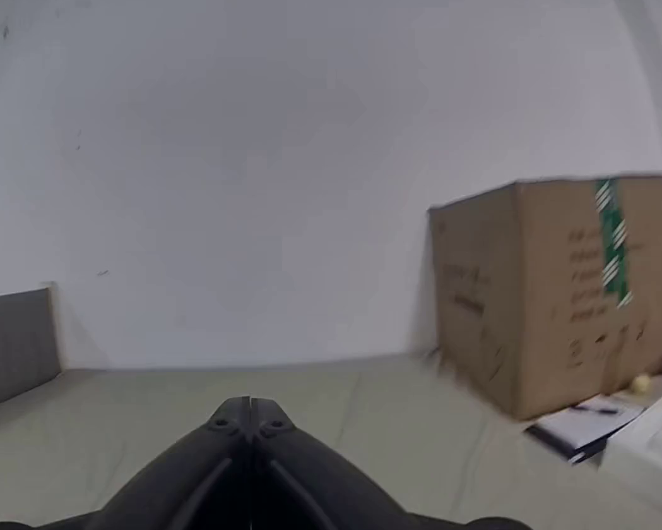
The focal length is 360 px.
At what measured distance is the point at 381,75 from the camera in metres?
1.248

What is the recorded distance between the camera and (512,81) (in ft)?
4.185

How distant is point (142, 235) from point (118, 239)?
0.369 ft

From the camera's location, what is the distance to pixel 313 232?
4.151 ft

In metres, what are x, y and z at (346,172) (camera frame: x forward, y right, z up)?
(1.262, 0.063, 0.328)

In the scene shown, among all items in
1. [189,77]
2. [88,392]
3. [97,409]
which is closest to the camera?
[97,409]

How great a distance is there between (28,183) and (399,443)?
5.633 feet

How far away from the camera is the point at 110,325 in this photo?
123.1 cm

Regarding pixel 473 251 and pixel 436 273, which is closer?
pixel 473 251

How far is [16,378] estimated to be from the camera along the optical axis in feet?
2.884

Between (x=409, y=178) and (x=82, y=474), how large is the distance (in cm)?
130.0

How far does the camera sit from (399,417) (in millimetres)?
794

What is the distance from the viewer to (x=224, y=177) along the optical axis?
1.234m

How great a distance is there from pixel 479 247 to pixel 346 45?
0.917 meters

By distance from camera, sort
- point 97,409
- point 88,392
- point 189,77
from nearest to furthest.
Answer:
point 97,409
point 88,392
point 189,77

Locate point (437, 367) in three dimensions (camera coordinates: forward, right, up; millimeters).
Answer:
(1094, 344, -318)

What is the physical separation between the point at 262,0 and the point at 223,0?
0.171 metres

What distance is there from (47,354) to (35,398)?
29.5cm

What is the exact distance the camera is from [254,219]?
1.249 metres

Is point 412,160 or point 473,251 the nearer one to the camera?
point 473,251

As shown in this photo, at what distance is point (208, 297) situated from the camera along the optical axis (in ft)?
4.110

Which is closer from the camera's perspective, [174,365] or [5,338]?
[5,338]

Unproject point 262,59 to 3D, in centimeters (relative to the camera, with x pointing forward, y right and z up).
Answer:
(121.7, -23.2, 79.2)
